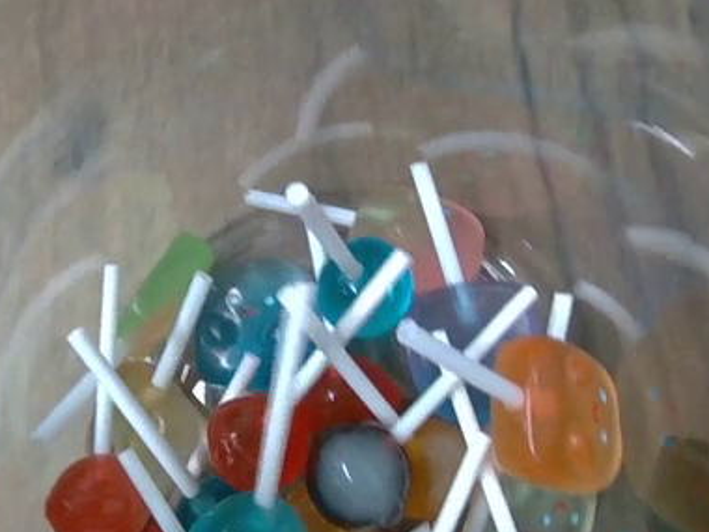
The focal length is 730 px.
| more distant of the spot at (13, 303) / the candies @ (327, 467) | The spot at (13, 303) |
